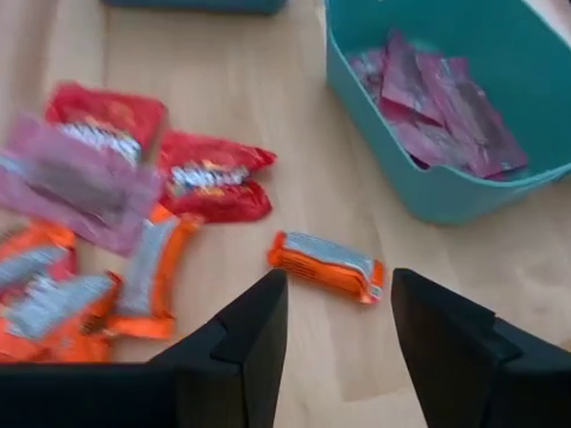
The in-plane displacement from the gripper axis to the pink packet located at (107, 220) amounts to 139 mm left and 34 mm down.
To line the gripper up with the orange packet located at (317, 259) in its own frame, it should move 3 mm left and 52 mm down.
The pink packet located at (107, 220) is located 197 mm from the end effector's fingertips.
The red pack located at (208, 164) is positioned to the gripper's left.
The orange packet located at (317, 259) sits 126 mm from the gripper's fingertips.
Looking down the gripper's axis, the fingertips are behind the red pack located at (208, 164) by 167 mm.
